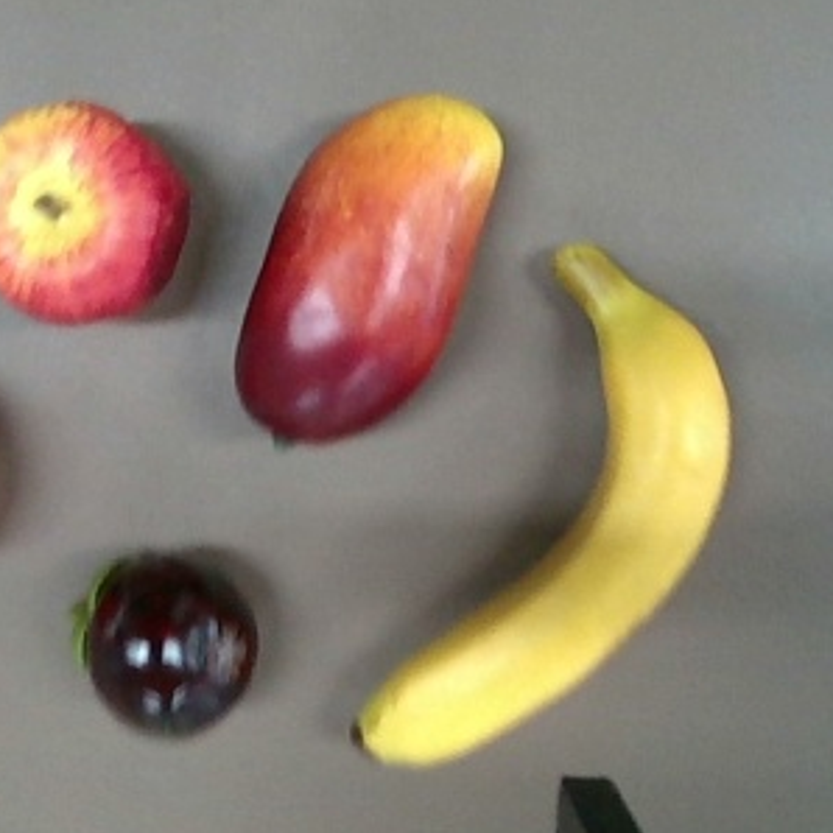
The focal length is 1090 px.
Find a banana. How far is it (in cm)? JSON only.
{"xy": [574, 535], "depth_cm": 36.9}
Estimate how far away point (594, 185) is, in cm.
37.3
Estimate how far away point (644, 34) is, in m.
0.365
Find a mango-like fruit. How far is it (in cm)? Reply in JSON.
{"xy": [367, 264], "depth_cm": 32.8}
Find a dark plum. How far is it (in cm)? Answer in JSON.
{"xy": [171, 638], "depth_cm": 35.7}
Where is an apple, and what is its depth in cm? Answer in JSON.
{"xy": [76, 208], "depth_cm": 32.6}
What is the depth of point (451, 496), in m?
0.392
